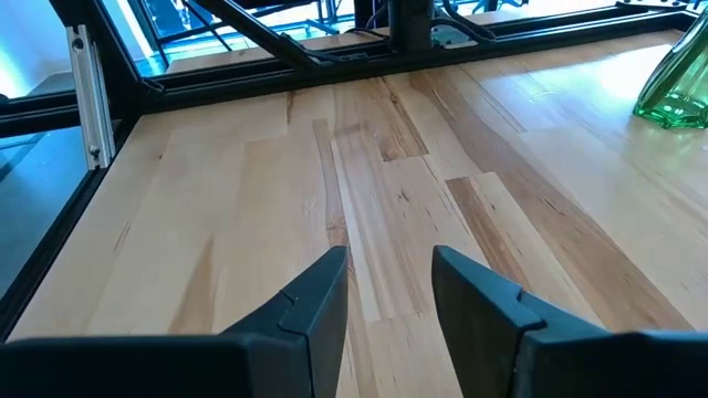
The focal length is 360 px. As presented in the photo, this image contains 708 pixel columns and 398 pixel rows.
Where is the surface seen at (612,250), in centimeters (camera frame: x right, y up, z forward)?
(16.6, -3.3, 23.6)

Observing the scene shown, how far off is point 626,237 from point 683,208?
5.7 centimetres

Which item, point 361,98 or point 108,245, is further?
point 361,98

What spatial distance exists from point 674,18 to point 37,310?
0.764 meters

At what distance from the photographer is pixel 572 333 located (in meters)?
0.058

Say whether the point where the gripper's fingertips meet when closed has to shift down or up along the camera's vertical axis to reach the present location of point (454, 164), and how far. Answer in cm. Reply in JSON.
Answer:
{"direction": "up", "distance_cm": 5.1}

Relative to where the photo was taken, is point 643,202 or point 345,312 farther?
point 643,202

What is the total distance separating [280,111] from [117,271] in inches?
9.43

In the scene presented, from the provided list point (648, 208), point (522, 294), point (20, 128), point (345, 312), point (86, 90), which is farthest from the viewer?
point (20, 128)

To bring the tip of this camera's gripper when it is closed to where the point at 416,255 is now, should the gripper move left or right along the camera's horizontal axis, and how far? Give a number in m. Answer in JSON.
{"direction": "right", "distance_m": 0.027}

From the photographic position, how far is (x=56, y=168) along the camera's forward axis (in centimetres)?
37.1

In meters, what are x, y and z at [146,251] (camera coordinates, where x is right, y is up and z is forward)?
(-0.165, -0.039, 0.273)

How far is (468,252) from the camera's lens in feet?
0.805

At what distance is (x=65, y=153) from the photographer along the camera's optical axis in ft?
1.291

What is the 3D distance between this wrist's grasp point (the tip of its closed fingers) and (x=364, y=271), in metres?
0.135

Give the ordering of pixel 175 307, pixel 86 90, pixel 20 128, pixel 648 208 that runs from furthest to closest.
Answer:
pixel 20 128
pixel 86 90
pixel 648 208
pixel 175 307

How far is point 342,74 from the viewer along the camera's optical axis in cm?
45.8

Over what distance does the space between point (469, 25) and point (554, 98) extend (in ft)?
0.515

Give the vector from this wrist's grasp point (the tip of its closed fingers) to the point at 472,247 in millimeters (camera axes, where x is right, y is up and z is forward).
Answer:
(66, -13, 139)

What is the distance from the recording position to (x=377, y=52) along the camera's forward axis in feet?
1.576

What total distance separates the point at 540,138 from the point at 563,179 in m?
0.060

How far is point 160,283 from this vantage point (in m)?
0.248

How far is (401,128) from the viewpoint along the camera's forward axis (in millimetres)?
369

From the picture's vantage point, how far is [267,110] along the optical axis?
0.426 meters

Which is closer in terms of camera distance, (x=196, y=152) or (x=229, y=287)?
(x=229, y=287)

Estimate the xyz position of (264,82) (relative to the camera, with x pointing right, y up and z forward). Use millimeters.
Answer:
(-121, 148, 448)

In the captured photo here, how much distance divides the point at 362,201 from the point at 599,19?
49.3 centimetres
